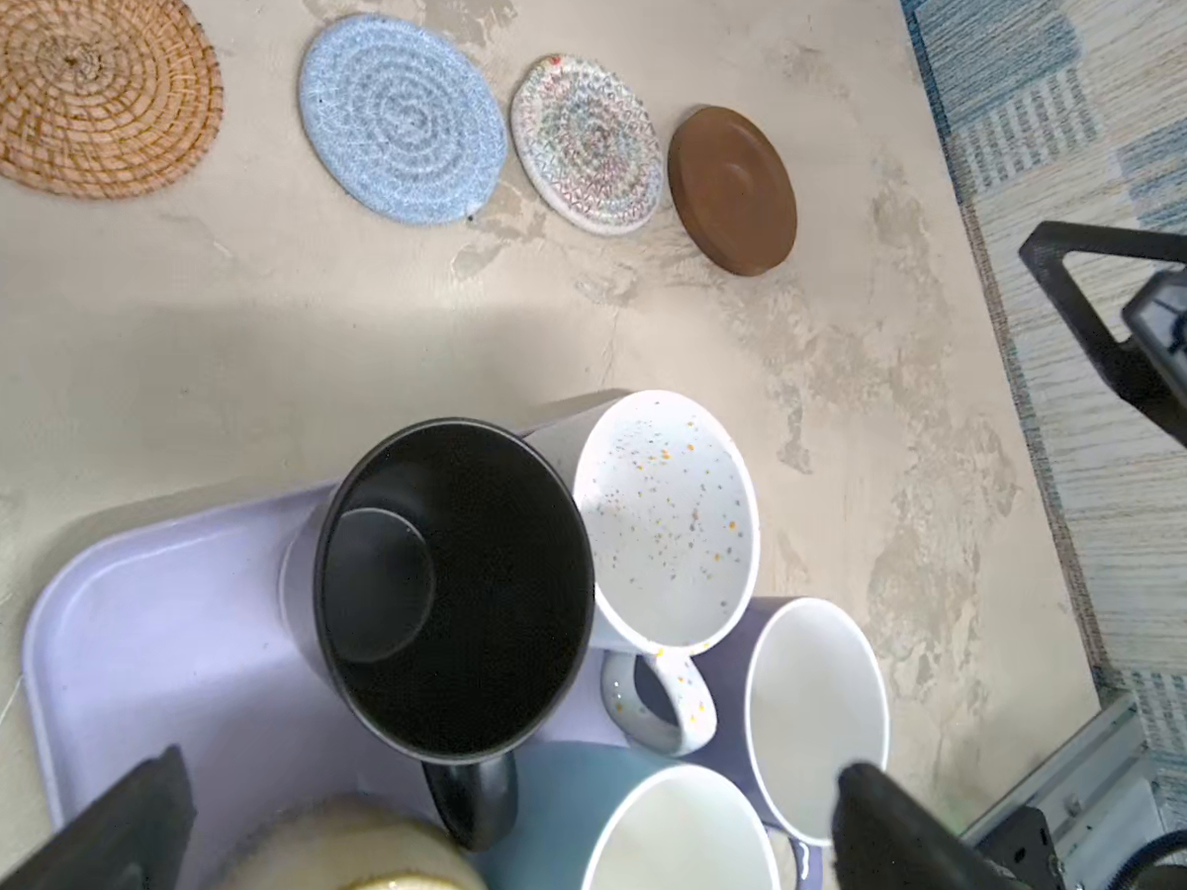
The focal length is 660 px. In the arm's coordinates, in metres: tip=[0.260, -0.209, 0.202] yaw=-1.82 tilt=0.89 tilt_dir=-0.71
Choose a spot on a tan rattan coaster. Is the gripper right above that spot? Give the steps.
Tan rattan coaster: pixel (61, 60)
Where the gripper would land: (260, 706)
Error right in the image ≈ -0.099 m
Error up in the image ≈ 0.224 m
Image right, in the arm's axes = (cos(yaw), sin(yaw)) = (cos(-1.82), sin(-1.82)) = (-0.247, -0.969)
Image up, in the arm's axes = (-sin(yaw), cos(yaw)) = (0.969, -0.247)
Move = error right · image right + error up · image up = -0.099 · (-0.247, -0.969) + 0.224 · (0.969, -0.247) = (0.242, 0.041) m
Goal = tip + move = (0.260, -0.209) + (0.242, 0.041) = (0.502, -0.168) m
Length of the move = √(0.242² + 0.041²) = 0.245 m
Lined up (within 0.02 m)? 0.245 ≥ 0.02, so no
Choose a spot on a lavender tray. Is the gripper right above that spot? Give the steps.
Lavender tray: pixel (166, 658)
Where the gripper would land: (260, 706)
Error right in the image ≈ -0.034 m
Error up in the image ≈ 0.016 m
Image right, in the arm's axes = (cos(yaw), sin(yaw)) = (cos(-1.82), sin(-1.82)) = (-0.247, -0.969)
Image up, in the arm's axes = (-sin(yaw), cos(yaw)) = (0.969, -0.247)
Move = error right · image right + error up · image up = -0.034 · (-0.247, -0.969) + 0.016 · (0.969, -0.247) = (0.024, 0.029) m
Goal = tip + move = (0.260, -0.209) + (0.024, 0.029) = (0.284, -0.180) m
Length of the move = √(0.024² + 0.029²) = 0.038 m
Lined up (within 0.02 m)? 0.038 ≥ 0.02, so no
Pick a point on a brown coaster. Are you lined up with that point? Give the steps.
Brown coaster: pixel (734, 197)
Where the gripper would land: (260, 706)
Error right in the image ≈ 0.268 m
Error up in the image ≈ 0.286 m
Image right, in the arm's axes = (cos(yaw), sin(yaw)) = (cos(-1.82), sin(-1.82)) = (-0.247, -0.969)
Image up, in the arm's axes = (-sin(yaw), cos(yaw)) = (0.969, -0.247)
Move = error right · image right + error up · image up = 0.268 · (-0.247, -0.969) + 0.286 · (0.969, -0.247) = (0.211, -0.330) m
Goal = tip + move = (0.260, -0.209) + (0.211, -0.330) = (0.471, -0.539) m
Length of the move = √(0.211² + (-0.330)²) = 0.392 m
Lined up (within 0.02 m)? 0.392 ≥ 0.02, so no
